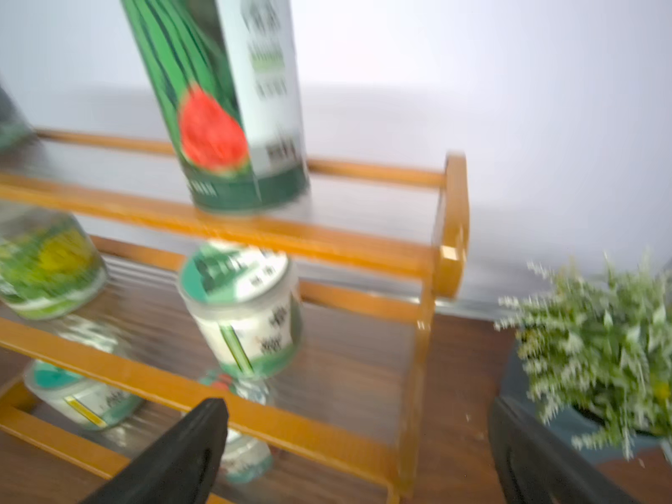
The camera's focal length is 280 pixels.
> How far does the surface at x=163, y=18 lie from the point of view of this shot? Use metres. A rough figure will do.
0.11 metres
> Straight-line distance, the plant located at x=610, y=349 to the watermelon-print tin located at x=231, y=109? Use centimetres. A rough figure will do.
31 centimetres
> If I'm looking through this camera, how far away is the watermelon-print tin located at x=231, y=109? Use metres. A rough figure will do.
0.13 metres
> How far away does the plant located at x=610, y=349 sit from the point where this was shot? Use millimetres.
213 millimetres
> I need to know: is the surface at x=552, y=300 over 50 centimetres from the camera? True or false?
false
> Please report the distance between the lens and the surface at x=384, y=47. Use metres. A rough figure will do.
0.30 metres
